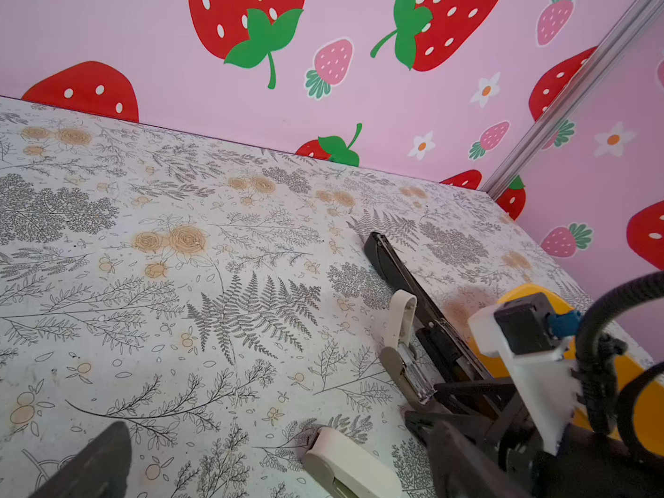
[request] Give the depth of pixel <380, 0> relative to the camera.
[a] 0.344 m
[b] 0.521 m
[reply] [b]
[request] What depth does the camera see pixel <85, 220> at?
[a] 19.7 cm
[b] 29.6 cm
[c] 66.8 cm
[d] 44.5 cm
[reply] [b]
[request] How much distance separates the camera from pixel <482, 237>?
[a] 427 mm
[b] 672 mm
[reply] [b]
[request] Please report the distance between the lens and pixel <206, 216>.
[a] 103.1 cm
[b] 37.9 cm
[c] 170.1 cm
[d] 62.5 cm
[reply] [b]
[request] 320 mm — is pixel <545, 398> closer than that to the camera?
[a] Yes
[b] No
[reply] [a]
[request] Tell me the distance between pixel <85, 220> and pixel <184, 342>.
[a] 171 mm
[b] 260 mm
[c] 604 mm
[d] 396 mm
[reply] [a]
